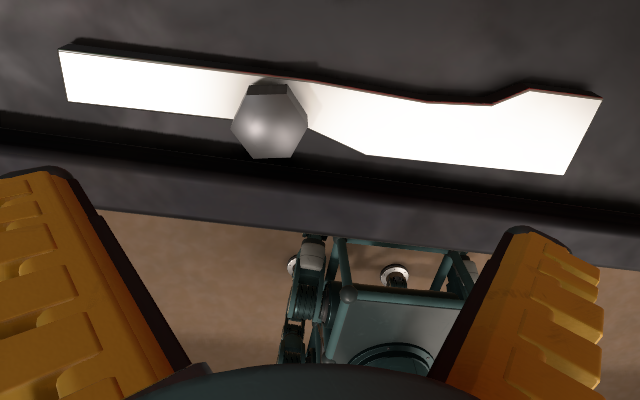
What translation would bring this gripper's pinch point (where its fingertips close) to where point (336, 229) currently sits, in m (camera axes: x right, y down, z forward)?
(0.017, 0.008, 0.158)

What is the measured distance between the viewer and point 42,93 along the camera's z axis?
9.73 inches

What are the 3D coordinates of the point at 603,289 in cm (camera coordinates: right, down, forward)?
(103.2, 32.6, 149.3)

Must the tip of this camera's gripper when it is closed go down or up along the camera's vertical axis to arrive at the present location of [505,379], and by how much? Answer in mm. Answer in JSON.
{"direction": "down", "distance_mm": 18}

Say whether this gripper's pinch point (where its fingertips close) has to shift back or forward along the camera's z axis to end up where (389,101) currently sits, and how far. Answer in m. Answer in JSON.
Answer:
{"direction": "forward", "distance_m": 0.128}

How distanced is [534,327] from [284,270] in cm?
131.5

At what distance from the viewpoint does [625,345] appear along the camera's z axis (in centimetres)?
167.8

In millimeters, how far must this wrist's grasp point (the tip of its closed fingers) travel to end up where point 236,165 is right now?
157

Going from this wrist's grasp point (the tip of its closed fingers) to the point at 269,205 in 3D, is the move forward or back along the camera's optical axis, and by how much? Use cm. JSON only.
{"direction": "forward", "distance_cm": 14.5}

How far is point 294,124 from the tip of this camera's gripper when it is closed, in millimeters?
123

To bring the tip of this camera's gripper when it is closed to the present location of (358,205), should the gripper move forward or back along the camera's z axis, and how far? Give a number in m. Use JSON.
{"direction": "forward", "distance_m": 0.148}

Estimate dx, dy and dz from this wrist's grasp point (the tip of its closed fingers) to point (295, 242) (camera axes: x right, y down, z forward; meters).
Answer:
(-0.072, 0.123, 1.189)

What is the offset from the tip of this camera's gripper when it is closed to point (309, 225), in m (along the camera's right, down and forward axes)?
(-0.001, 0.005, 0.155)

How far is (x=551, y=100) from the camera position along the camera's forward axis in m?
0.251

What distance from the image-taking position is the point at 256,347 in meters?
1.572

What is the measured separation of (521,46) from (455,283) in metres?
0.793

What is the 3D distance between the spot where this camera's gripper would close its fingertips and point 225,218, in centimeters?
15.9

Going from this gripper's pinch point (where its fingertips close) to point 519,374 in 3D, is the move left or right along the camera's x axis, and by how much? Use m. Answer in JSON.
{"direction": "right", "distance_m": 0.040}

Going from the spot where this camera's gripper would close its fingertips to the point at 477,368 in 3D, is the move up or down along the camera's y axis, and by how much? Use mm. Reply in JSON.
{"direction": "down", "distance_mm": 17}

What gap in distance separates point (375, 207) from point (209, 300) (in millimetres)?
1279
